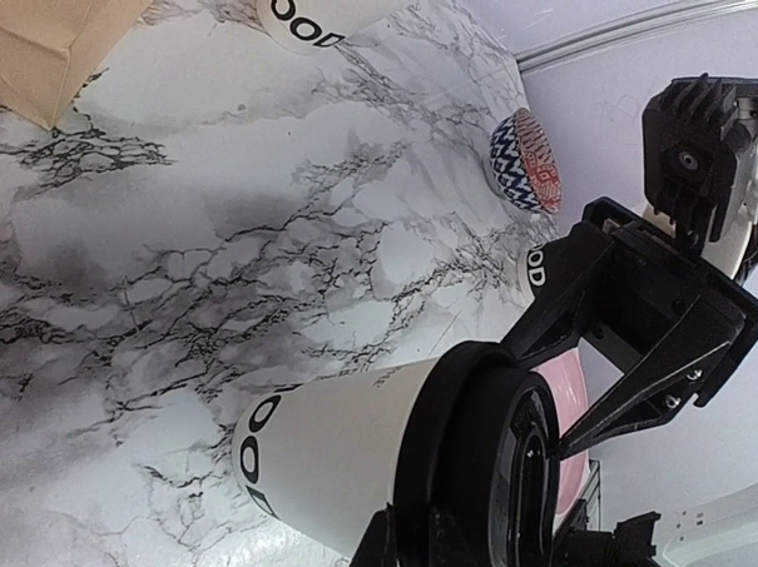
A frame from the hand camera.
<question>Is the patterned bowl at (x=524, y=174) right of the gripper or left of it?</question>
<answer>right</answer>
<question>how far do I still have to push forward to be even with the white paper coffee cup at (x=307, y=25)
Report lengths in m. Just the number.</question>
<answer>0.193</answer>
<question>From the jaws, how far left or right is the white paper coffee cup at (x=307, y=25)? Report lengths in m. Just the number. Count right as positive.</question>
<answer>-0.061</answer>
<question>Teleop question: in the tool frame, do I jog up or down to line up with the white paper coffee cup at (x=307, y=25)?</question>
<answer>up</answer>
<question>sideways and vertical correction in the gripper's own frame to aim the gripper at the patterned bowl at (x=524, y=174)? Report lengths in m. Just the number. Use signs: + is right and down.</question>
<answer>0.104, -0.047</answer>
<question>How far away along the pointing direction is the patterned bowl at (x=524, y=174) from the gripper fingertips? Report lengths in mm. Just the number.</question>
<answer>324</answer>
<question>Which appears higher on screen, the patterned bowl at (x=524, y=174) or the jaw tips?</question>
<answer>the patterned bowl at (x=524, y=174)</answer>
